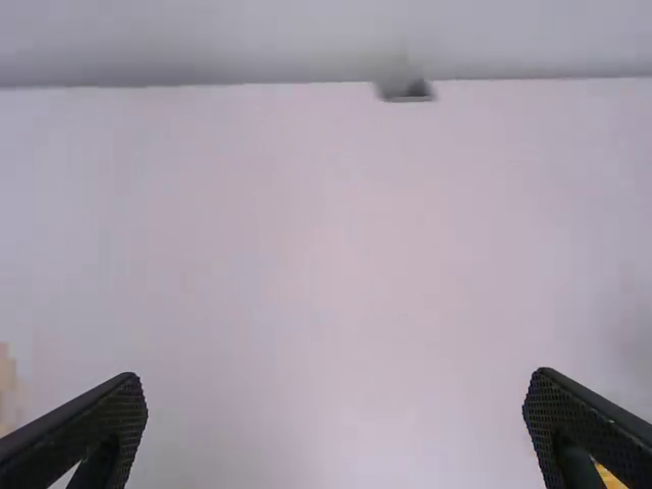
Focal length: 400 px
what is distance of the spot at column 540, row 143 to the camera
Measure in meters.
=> 0.425 m
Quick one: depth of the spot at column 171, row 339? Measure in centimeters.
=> 24.8 cm
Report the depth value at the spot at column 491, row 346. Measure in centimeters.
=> 29.8 cm
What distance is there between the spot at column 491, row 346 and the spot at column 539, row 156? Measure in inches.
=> 9.0 in
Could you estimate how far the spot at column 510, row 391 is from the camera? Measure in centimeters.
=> 28.4 cm
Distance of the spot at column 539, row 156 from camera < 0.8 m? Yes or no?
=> yes
